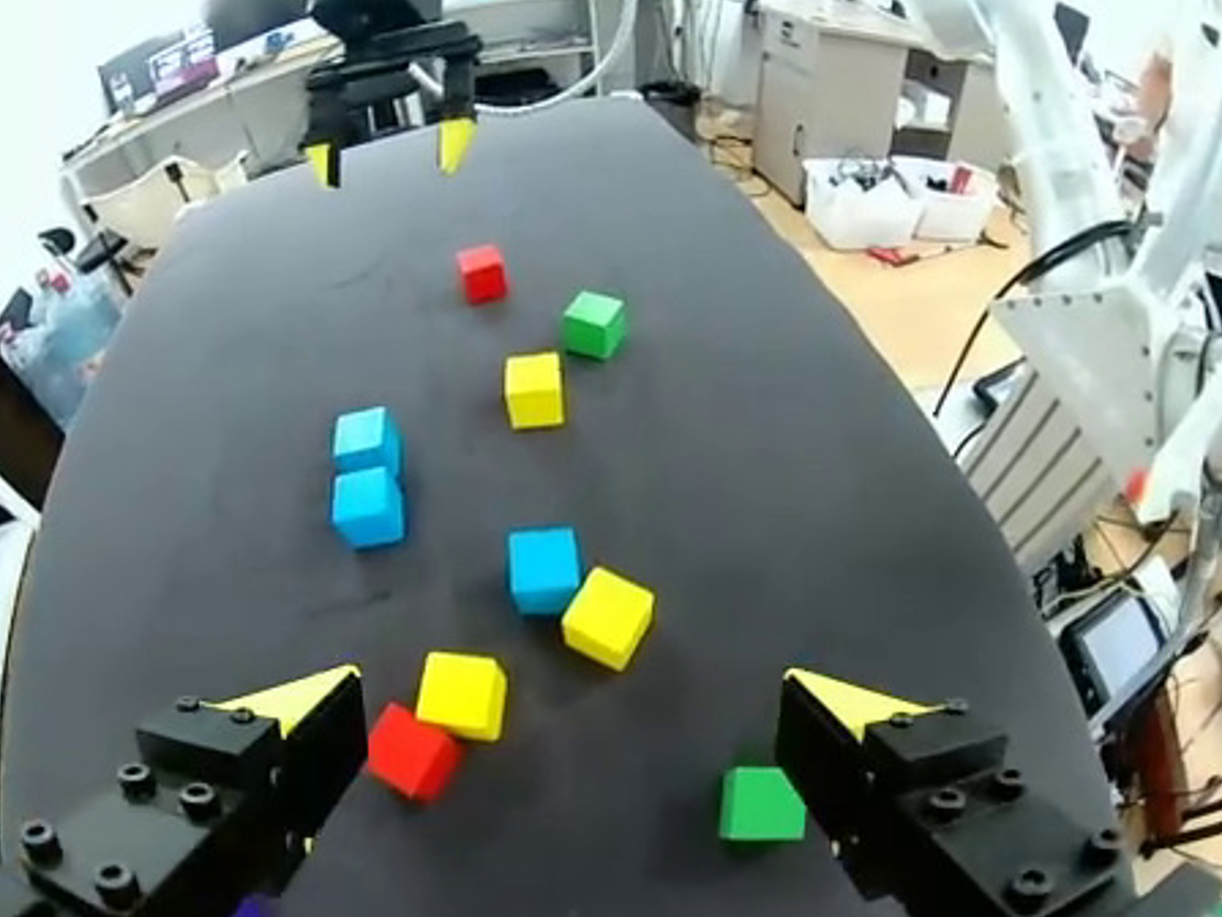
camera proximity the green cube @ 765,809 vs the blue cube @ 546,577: the green cube
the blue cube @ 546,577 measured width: 3 cm
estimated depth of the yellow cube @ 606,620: 24 cm
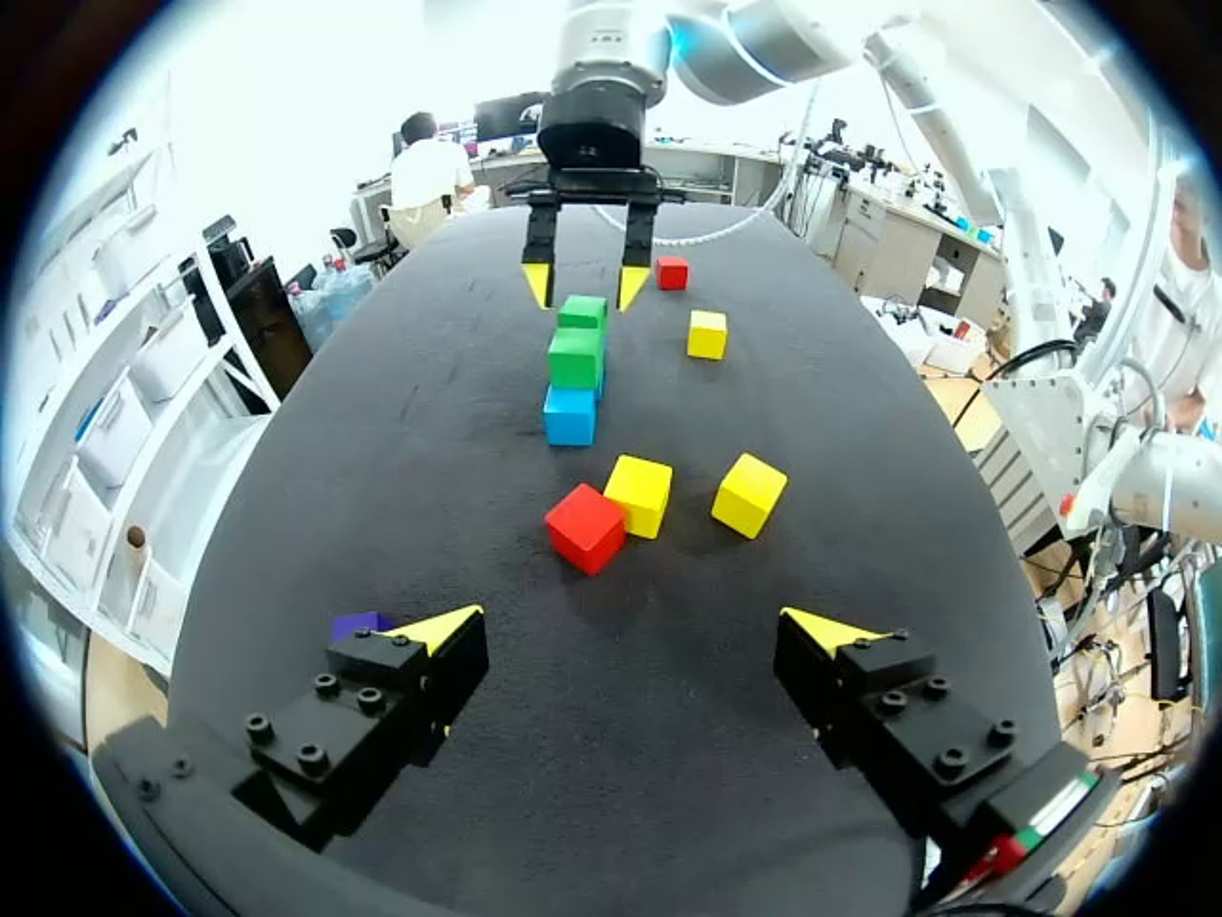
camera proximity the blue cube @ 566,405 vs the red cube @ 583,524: the red cube
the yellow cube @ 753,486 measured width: 3 cm
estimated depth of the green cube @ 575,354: 24 cm
